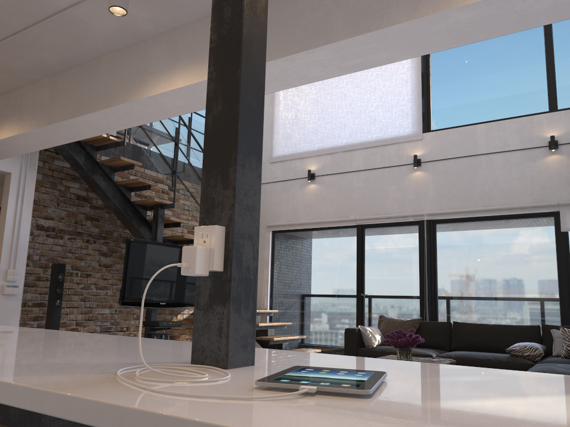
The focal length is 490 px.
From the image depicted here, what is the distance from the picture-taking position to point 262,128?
117cm

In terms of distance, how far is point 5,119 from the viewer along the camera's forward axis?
4.41 m

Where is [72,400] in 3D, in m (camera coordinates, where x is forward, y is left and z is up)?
(0.69, 0.30, -0.25)

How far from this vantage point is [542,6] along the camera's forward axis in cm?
226

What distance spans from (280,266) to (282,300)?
1.81 ft

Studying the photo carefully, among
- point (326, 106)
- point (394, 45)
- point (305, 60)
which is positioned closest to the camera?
point (394, 45)

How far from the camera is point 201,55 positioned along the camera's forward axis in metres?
3.17

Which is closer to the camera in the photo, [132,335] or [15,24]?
[15,24]

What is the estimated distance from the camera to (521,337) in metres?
5.49

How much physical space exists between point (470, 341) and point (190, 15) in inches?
183

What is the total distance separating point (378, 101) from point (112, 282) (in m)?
4.61

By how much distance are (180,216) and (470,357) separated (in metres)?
4.45

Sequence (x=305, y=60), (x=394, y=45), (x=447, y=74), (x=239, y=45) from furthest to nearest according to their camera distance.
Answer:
1. (x=447, y=74)
2. (x=305, y=60)
3. (x=394, y=45)
4. (x=239, y=45)

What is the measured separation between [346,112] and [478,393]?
7.27m

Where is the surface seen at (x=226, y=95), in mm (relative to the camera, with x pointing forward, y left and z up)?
(1120, 132, 284)

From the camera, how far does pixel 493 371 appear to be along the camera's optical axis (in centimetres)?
110

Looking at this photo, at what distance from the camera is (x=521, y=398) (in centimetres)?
77

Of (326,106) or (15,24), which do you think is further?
(326,106)

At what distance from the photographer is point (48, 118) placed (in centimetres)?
403

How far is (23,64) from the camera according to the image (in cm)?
394

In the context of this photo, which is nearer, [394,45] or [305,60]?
[394,45]

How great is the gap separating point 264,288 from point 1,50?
5.30 metres

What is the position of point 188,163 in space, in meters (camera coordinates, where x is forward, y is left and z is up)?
(6.28, 1.22, 0.74)
